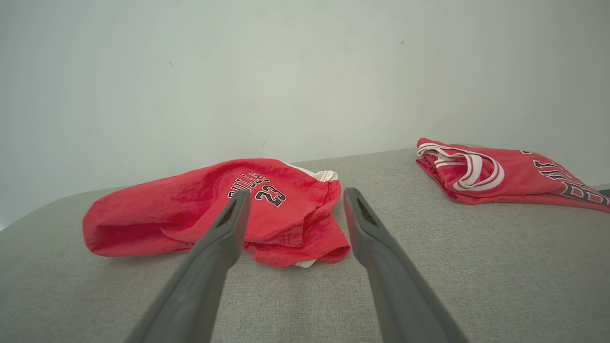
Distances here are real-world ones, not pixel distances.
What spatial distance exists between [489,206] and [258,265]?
0.935 feet

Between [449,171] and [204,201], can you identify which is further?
[449,171]

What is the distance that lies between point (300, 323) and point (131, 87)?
28.59 inches

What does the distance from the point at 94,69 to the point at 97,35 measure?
85 millimetres

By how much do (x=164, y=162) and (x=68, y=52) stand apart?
356 millimetres

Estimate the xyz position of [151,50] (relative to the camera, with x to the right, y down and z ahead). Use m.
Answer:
(-0.382, -0.345, 0.566)

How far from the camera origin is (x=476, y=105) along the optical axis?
23.93 inches

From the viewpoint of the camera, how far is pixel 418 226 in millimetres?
268

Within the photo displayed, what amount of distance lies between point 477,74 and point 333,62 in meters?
0.37

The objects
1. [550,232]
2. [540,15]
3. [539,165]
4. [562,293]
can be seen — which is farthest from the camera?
[540,15]

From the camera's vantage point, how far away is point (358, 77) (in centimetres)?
58.5

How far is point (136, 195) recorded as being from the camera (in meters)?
0.26

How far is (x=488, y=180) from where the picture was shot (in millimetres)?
279

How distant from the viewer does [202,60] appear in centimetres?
57.5

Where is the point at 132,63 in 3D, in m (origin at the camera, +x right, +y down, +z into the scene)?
(-0.441, -0.321, 0.581)

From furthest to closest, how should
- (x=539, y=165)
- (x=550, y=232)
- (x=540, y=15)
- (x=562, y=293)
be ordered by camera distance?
(x=540, y=15), (x=539, y=165), (x=550, y=232), (x=562, y=293)

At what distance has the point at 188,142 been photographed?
0.67 m

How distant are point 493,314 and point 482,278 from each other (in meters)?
0.03

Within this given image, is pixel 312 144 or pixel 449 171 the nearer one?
pixel 449 171

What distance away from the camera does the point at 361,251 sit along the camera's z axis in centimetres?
8.7

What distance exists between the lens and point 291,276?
0.767 ft

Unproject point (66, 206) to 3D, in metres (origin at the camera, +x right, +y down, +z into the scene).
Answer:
(-0.513, 0.036, 0.480)

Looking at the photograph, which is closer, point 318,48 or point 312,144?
point 318,48
